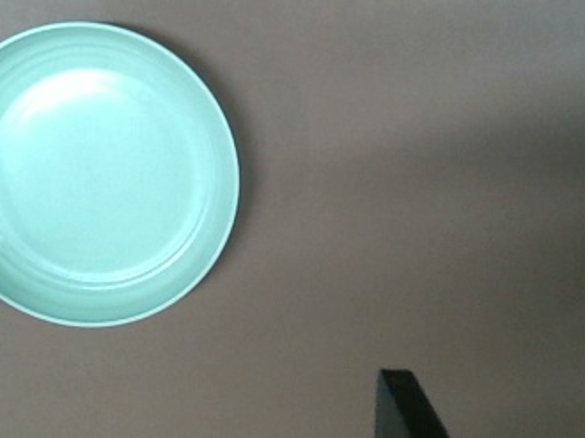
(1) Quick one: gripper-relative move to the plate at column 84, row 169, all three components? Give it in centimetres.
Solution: You'd move 8.0 centimeters left, 1.8 centimeters up and 29.8 centimeters forward.
